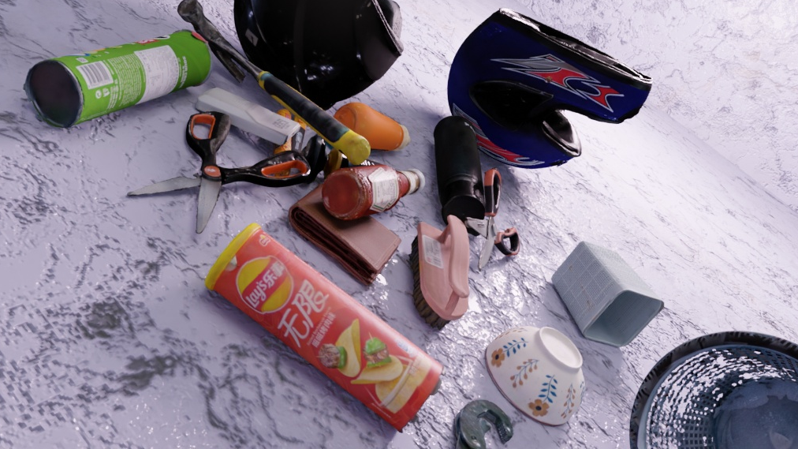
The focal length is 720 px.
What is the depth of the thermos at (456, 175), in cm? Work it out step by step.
Edge pixels: (452, 115), (464, 222)
Physical size parallel to the image plane ≈ 16.0 cm
Size in pixels = √((464 - 452)² + (222 - 115)²) = 108 px
Depth = focal length · physical size / size in pixels = 720 · 16.0 / 108 = 106.7 cm
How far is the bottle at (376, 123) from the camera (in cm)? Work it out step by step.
Edge pixels: (338, 108), (405, 147)
Physical size parallel to the image plane ≈ 11.0 cm
Size in pixels = √((405 - 338)² + (147 - 108)²) = 78 px
Depth = focal length · physical size / size in pixels = 720 · 11.0 / 78 = 101.5 cm
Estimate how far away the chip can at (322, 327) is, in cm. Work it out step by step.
Edge pixels: (222, 251), (423, 404)
Physical size parallel to the image plane ≈ 22.3 cm
Size in pixels = √((423 - 222)² + (404 - 251)²) = 253 px
Depth = focal length · physical size / size in pixels = 720 · 22.3 / 253 = 63.5 cm
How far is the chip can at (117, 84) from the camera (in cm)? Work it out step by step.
Edge pixels: (31, 101), (207, 45)
Physical size parallel to the image plane ≈ 20.3 cm
Size in pixels = √((207 - 31)² + (101 - 45)²) = 185 px
Depth = focal length · physical size / size in pixels = 720 · 20.3 / 185 = 79.0 cm
